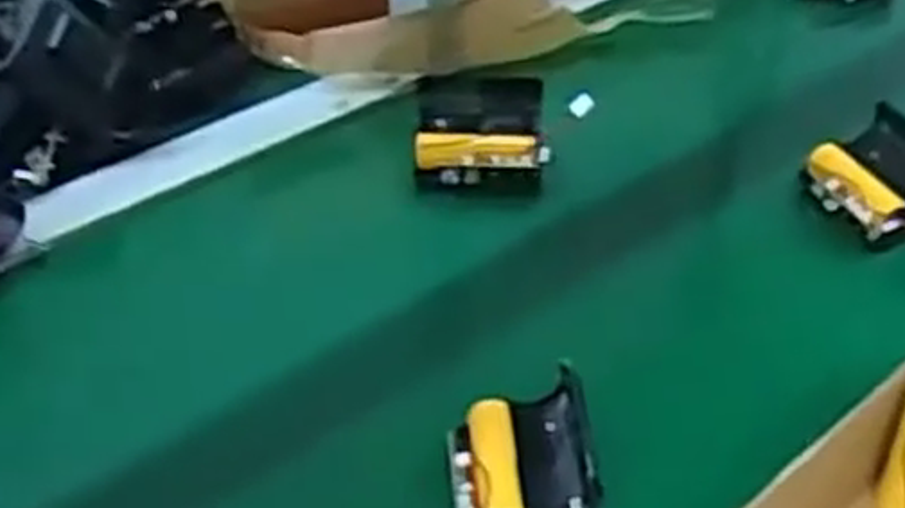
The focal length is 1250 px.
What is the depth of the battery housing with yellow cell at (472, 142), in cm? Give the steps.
Edge pixels: (412, 149), (550, 149)
Real span ≈ 8.4 cm
Span in pixels = 550 − 412 = 138 px
Distance from the camera = focal length × real span / span in pixels = 1250 × 8.4 / 138 = 76.1 cm
